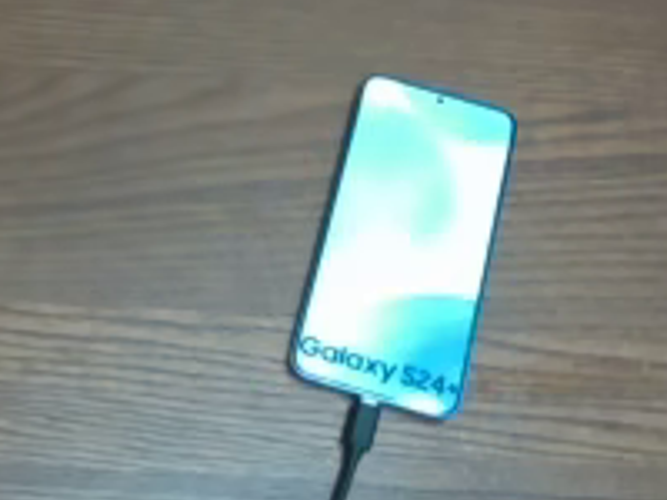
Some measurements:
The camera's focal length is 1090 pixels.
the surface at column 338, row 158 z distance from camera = 528 mm
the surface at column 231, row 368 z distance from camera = 474 mm
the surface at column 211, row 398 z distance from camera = 466 mm
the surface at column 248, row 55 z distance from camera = 541 mm
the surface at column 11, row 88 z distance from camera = 502 mm
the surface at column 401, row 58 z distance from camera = 560 mm
